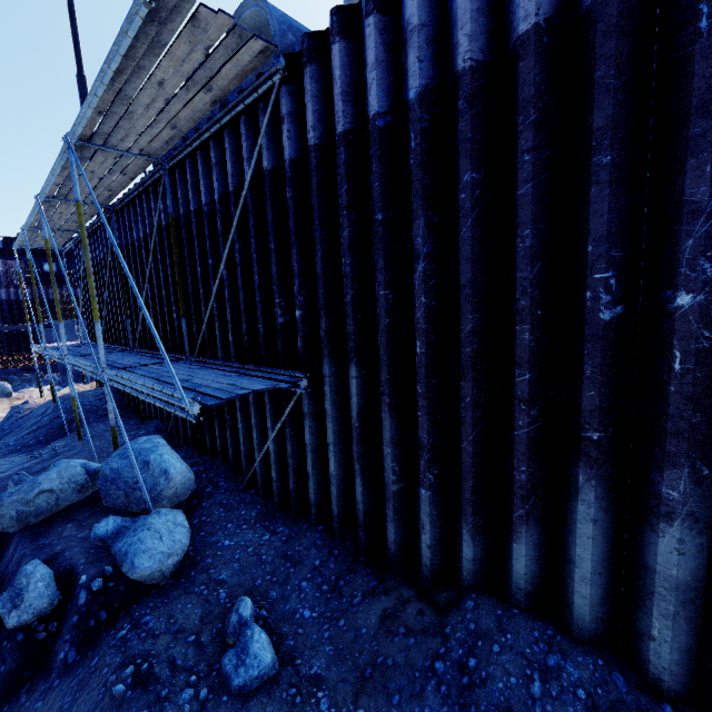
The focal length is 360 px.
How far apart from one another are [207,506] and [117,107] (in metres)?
6.43

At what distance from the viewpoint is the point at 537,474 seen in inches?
123

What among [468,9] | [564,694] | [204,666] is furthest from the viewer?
[204,666]

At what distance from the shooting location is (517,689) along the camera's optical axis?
2.78 metres

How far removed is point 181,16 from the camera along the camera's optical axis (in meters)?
3.66

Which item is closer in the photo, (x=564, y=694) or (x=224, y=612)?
(x=564, y=694)

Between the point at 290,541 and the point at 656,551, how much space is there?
436 centimetres

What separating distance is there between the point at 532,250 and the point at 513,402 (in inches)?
50.2

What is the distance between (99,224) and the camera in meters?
10.9

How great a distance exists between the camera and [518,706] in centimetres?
271

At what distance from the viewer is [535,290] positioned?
289 centimetres

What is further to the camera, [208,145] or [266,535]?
[208,145]

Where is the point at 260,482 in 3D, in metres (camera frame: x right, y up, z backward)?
(-1.71, -2.27, -6.40)

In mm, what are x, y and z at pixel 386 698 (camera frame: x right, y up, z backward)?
(266, -2969, -3090)

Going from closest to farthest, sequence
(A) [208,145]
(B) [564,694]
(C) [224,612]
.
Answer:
(B) [564,694] → (C) [224,612] → (A) [208,145]

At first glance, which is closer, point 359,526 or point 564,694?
point 564,694

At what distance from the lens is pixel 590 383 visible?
8.82 feet

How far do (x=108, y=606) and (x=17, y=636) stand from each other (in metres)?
1.06

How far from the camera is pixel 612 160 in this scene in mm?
2428

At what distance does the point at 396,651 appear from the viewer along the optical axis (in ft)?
11.1

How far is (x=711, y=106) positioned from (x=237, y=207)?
5.48 meters

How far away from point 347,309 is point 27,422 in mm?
13396

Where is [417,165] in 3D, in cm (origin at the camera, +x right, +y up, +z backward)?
(59, 183, -341)
